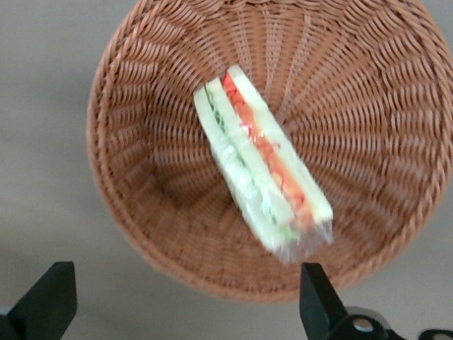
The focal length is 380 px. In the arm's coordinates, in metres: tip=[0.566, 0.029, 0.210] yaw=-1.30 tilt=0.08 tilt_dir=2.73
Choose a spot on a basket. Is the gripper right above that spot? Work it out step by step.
Basket: pixel (345, 54)
Going straight down, the gripper lands at: (215, 156)
Gap right in the image ≈ 0.112 m
Gap up in the image ≈ 0.089 m
Image right, in the arm's axes = (cos(yaw), sin(yaw)) = (cos(-1.30), sin(-1.30)) = (0.267, -0.964)
Image up, in the arm's axes = (-sin(yaw), cos(yaw)) = (0.964, 0.267)
Move = gap right × image right + gap up × image up = 0.112 × (0.267, -0.964) + 0.089 × (0.964, 0.267) = (0.116, -0.084) m
Goal = tip + move = (0.566, 0.029) + (0.116, -0.084) = (0.682, -0.055) m
Distance to move = √(0.116² + (-0.084)²) = 0.143 m
Lined up (within 0.02 m)? 0.143 ≥ 0.02, so no
